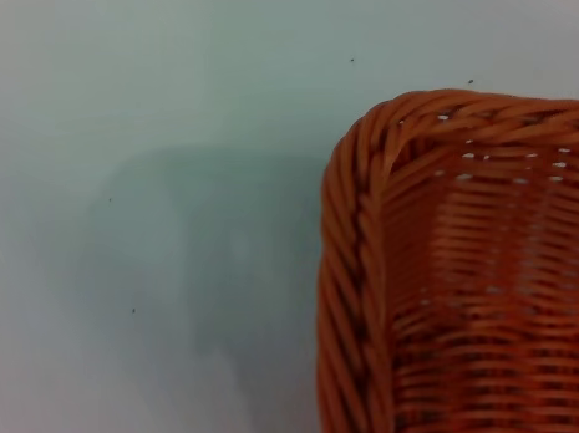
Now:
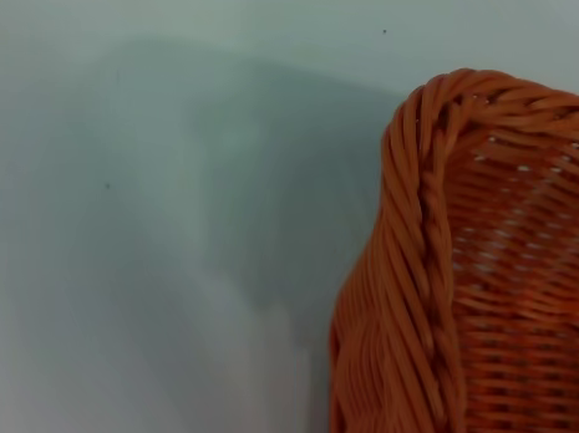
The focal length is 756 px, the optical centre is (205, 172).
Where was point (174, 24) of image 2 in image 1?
[158, 132]
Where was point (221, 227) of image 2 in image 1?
[264, 311]
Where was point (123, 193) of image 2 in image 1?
[160, 313]
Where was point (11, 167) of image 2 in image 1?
[48, 327]
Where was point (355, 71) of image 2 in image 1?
[346, 110]
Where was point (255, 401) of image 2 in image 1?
out of view
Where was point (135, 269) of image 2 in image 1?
[194, 384]
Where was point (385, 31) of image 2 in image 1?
[362, 60]
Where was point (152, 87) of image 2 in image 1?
[156, 200]
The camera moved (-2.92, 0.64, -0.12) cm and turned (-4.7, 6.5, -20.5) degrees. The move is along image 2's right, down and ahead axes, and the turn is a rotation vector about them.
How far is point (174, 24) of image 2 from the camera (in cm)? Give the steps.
Same point in image 1: (158, 132)
Lens distortion: small
Corrected for the turn = (158, 132) rotated by (4.7, -6.5, 20.5) degrees = (101, 40)
Shift in x = 101 - 174 = -73 px
Pixels from centre = 101 - 205 = -104 px
Depth = (focal length · move right - pixels from centre · move ahead) / shift = (756 · (-2.92) - (-104) · (-0.12)) / (-73) = (-2207.52 - 12.48) / (-73) = -2220 / (-73) = 30.4 cm
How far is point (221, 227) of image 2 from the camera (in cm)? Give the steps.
Same point in image 1: (264, 311)
Lens distortion: small
Corrected for the turn = (264, 311) rotated by (4.7, -6.5, 20.5) degrees = (139, 246)
Shift in x = 139 - 221 = -82 px
Pixels from centre = 139 - 205 = -66 px
Depth = (focal length · move right - pixels from centre · move ahead) / shift = (756 · (-2.92) - (-66) · (-0.12)) / (-82) = (-2207.52 - 7.92) / (-82) = -2215.44 / (-82) = 27.0 cm
